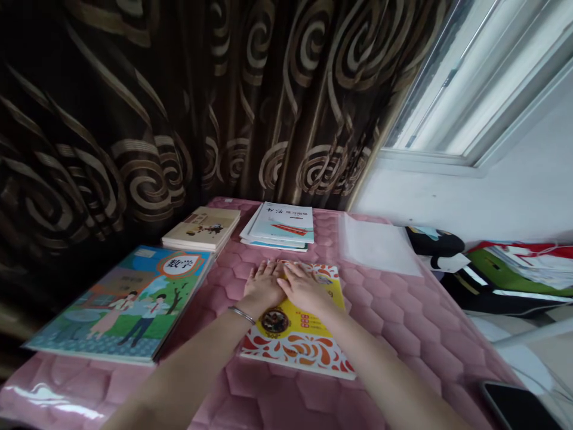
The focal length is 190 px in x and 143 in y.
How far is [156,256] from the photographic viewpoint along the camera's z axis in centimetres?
44.0

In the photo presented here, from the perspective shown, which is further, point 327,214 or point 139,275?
point 327,214

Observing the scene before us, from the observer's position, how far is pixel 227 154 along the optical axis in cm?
74.7

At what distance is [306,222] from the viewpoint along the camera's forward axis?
28.61 inches

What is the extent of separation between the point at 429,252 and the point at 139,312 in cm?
121.8

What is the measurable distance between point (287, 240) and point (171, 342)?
0.406 meters

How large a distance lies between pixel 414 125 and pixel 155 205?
64.57 inches

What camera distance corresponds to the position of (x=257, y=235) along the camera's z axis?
0.614m

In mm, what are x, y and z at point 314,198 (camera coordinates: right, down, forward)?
(120, -97, 846)

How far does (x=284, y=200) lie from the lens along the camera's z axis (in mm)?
937

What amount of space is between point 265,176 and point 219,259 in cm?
46.7

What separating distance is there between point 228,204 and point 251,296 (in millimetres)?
566

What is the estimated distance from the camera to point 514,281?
3.713 feet

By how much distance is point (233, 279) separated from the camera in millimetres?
460

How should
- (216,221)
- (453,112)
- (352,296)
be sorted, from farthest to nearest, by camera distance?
(453,112), (216,221), (352,296)

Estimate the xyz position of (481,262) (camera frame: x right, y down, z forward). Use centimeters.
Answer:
(116.6, 37.7, 124.9)

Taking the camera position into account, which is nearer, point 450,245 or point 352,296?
point 352,296

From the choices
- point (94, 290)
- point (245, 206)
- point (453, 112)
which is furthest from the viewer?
point (453, 112)

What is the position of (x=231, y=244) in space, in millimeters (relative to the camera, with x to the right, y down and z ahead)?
(-179, 127, 588)

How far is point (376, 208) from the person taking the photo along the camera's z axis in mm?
1086

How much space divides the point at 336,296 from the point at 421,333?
7.16 inches

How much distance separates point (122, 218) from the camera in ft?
1.376

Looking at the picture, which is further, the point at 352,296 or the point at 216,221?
the point at 216,221
